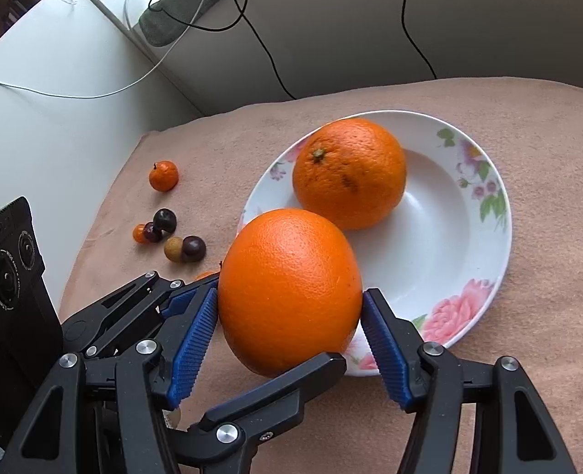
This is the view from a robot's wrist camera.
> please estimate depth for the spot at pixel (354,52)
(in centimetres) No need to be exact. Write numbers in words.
Thirty-four centimetres
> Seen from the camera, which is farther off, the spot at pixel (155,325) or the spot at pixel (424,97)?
The spot at pixel (424,97)
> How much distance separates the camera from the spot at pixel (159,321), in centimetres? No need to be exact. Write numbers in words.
Fourteen centimetres
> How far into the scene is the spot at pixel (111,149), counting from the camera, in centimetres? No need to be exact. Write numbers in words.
Forty-three centimetres
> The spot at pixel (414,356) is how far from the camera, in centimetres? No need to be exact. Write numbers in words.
Seven centimetres
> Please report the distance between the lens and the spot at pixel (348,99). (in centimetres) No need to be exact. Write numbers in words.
Twenty-six centimetres
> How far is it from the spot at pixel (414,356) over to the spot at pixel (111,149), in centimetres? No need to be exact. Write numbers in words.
Fifty-five centimetres
